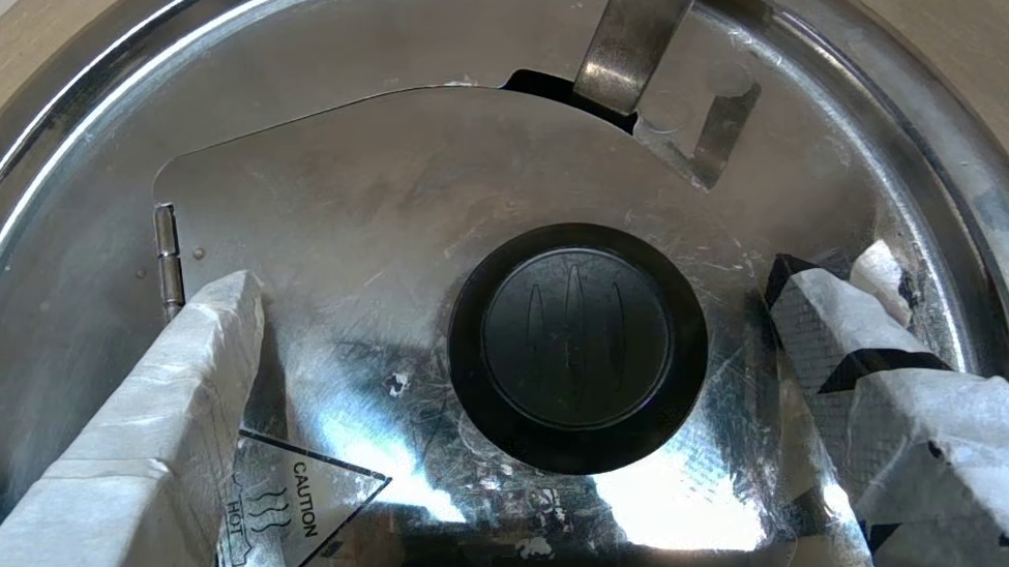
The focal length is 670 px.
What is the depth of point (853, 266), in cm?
13.2
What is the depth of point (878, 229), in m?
0.13
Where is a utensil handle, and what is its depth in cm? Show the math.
Pixel: (643, 25)
Edges: (609, 0), (675, 31)
Span in the image = √((675 - 609)² + (31 - 0)²) = 73 px
True span ≈ 1.4 cm
Depth = focal length × true span / span in the image = 670 × 1.4 / 73 = 12.8 cm
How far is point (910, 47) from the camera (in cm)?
13.5
